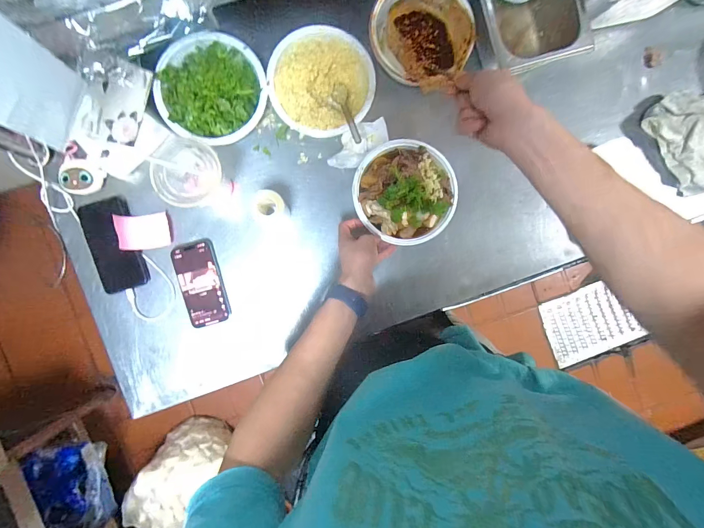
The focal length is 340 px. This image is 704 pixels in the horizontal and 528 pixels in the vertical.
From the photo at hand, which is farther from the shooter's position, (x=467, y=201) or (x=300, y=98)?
(x=467, y=201)

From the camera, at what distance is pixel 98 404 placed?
121.2cm

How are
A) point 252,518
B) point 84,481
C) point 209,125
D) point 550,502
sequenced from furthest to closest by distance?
point 84,481
point 209,125
point 252,518
point 550,502

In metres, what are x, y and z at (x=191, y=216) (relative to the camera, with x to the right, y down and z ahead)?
(-0.285, -0.085, 0.603)

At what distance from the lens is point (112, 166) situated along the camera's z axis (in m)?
0.562

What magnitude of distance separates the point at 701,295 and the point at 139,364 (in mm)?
744

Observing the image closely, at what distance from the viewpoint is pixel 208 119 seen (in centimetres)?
55.4

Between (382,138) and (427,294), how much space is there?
0.294 meters

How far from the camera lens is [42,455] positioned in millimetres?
1065

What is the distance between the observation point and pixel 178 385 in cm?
60.9

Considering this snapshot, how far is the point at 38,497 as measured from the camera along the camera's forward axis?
104.7 centimetres

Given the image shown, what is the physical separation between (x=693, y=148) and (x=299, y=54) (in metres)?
0.703

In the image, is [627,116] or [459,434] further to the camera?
[627,116]

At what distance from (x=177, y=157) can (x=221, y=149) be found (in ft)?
0.343

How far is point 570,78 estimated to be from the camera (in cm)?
67.4

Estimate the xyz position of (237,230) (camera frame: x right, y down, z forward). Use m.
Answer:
(-0.202, -0.058, 0.600)

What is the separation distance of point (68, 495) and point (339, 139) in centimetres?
139.8

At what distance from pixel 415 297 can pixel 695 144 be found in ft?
1.830

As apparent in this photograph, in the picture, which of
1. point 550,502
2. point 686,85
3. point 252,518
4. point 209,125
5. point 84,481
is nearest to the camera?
point 550,502

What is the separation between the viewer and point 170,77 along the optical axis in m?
0.538

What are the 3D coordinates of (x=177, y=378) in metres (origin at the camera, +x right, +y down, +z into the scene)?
(-0.312, 0.204, 0.608)

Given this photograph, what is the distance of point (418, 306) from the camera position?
0.629m
